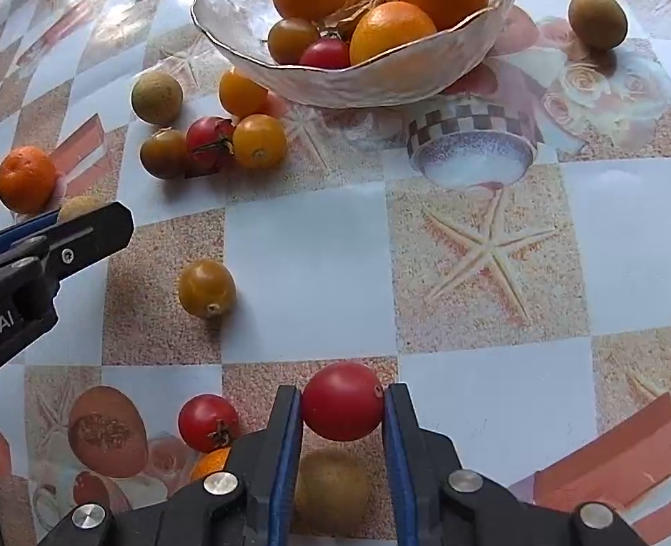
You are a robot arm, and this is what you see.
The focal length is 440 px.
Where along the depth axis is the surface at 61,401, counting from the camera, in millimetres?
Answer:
179 millimetres.
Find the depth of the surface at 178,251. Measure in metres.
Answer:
0.178 metres.
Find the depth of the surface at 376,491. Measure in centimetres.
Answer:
13.4 centimetres.
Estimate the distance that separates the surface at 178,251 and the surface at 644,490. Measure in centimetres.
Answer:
20.2 centimetres.
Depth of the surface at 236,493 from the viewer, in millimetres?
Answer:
71 millimetres.
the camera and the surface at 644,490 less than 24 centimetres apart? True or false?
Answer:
True.
